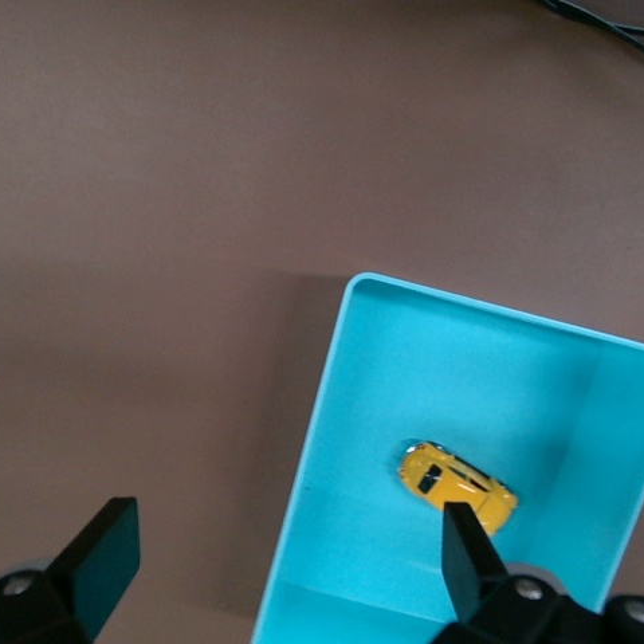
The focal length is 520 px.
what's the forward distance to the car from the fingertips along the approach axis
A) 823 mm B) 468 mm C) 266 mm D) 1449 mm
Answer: C
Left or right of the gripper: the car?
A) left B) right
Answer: B
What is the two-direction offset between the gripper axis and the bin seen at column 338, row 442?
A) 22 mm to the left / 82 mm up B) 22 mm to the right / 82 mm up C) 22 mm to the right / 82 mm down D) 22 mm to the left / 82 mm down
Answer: C
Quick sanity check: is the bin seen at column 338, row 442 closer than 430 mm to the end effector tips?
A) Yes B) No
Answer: A
